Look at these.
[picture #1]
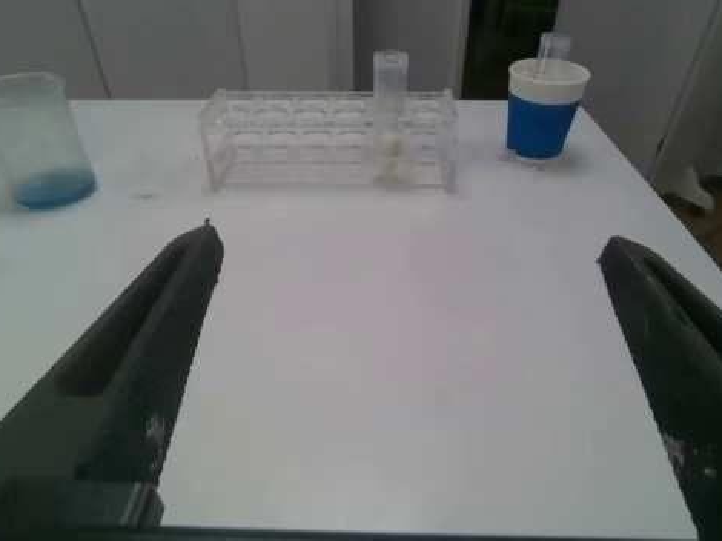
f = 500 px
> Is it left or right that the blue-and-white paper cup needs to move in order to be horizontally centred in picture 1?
Left
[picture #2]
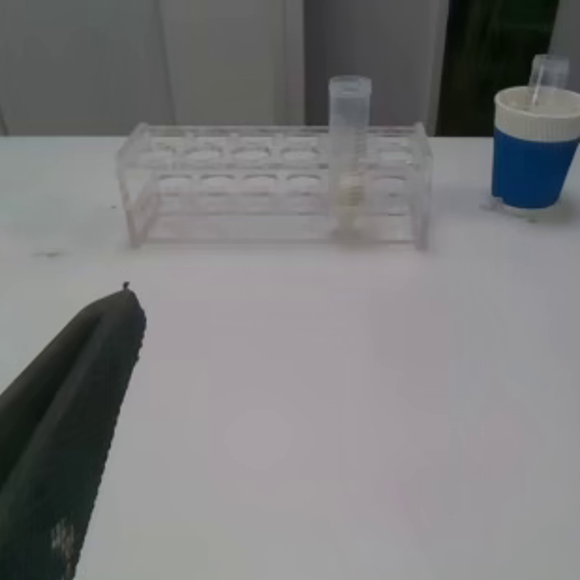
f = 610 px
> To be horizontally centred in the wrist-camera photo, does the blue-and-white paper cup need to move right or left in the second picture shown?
Left
